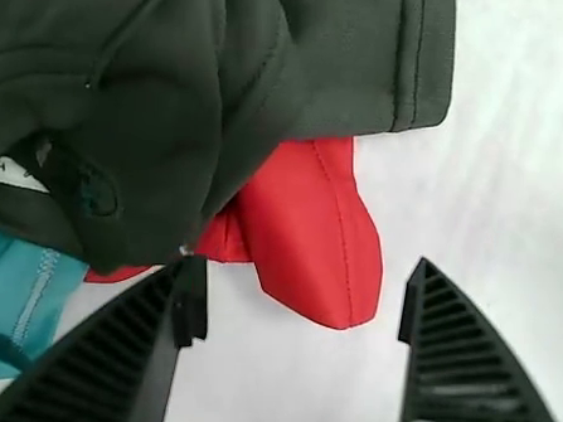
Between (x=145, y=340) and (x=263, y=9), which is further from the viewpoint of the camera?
(x=263, y=9)

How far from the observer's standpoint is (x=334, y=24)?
0.177 m

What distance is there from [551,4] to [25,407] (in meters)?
0.194

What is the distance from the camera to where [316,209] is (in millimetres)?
191

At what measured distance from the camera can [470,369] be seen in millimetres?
95

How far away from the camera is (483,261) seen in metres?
0.211

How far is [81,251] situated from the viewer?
0.192 metres

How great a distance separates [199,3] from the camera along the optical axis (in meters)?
0.142

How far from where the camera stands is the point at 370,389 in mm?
223

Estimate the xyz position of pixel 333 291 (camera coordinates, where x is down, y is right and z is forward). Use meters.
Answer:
(0.027, 0.017, 0.193)

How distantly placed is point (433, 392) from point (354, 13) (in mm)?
124

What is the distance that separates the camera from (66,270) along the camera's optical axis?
0.205 m

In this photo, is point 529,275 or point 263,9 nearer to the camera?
point 263,9

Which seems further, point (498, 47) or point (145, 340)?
point (498, 47)

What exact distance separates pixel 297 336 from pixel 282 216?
0.191ft

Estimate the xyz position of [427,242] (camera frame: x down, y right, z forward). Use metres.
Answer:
(0.011, 0.052, 0.211)

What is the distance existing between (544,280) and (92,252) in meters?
0.158

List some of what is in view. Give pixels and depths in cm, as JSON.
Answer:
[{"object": "red shirt", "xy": [310, 232], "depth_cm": 19.1}, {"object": "black shirt", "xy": [210, 54], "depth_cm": 14.6}]
